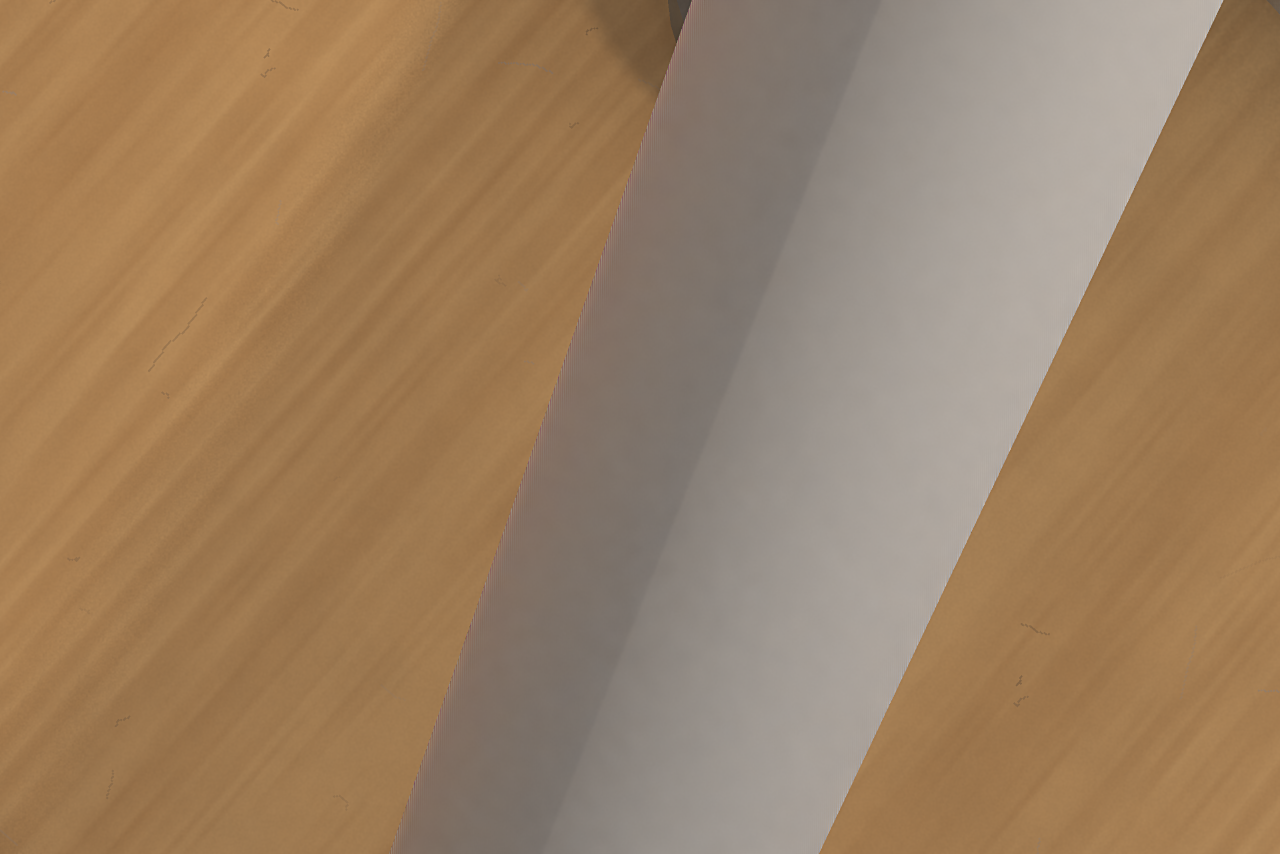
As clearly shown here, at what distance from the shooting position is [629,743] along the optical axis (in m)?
0.457

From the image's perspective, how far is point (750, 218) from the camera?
0.408 meters

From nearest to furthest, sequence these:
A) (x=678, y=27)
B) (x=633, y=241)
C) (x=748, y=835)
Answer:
(x=633, y=241)
(x=748, y=835)
(x=678, y=27)

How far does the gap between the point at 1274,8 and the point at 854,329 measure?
0.370m

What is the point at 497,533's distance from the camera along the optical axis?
0.728 metres

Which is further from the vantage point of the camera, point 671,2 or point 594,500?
point 671,2

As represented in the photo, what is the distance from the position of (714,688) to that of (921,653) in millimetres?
282

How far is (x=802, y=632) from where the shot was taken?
0.443m

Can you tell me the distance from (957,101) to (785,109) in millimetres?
22

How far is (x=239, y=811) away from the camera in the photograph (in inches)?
28.21

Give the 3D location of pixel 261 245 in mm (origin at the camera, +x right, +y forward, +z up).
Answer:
(-84, 739, 40)

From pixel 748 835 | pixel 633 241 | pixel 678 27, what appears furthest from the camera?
pixel 678 27

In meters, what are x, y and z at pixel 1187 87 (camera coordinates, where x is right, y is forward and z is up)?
(0.123, 0.747, 0.076)

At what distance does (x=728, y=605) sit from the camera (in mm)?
439

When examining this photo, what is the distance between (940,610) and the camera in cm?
72.6

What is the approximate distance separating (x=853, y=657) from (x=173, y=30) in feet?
1.140

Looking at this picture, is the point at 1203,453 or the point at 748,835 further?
the point at 1203,453

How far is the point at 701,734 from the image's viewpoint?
1.486 feet

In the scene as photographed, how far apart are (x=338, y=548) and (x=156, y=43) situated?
0.122 m

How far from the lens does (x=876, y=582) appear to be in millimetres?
440

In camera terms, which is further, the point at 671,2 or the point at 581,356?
the point at 671,2

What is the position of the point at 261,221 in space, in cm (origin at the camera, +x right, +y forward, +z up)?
(-8.4, 74.0, 4.6)

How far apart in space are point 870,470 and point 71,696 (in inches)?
13.28
